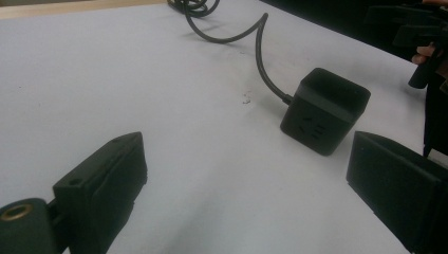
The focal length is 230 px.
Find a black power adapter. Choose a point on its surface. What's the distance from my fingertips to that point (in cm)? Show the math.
Where the fingertips would meet: at (243, 142), depth ≈ 11.4 cm
Black power adapter: at (329, 103), depth ≈ 20.0 cm
Ahead = object depth − fingertip depth = 20.0 − 11.4 = 8.6 cm
Right of the fingertips ≈ 8.2 cm
Down from the fingertips ≈ -2.8 cm
Distance = √(ahead² + right² + down²) = √(8.6² + 8.2² + (-2.8)²) = 12.2 cm
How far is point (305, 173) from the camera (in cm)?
21.0
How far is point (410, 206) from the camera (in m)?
0.066
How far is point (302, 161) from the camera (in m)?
0.220
